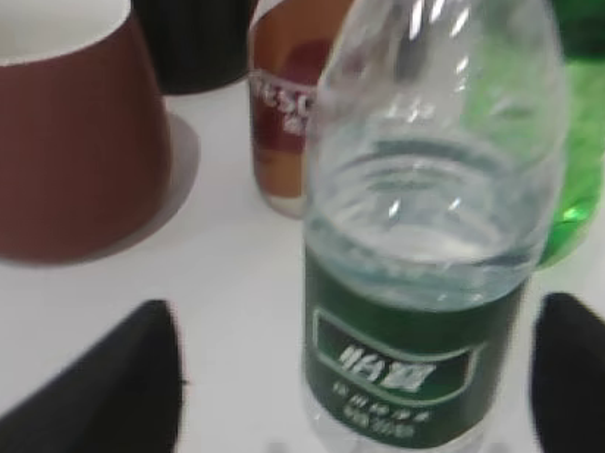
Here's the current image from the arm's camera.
**Question:** Determine the lateral and vertical displacement of the end effector required to align it with the cup located at (31, 118) in the gripper frame. In centimeters, please. Number only. Count right and up as positive.
**Answer:** [-10.1, 0.5]

**Question:** The cup located at (31, 118): still ahead of the fingertips after they advance 6.7 cm in the direction they face? Answer yes or no.
**Answer:** Yes

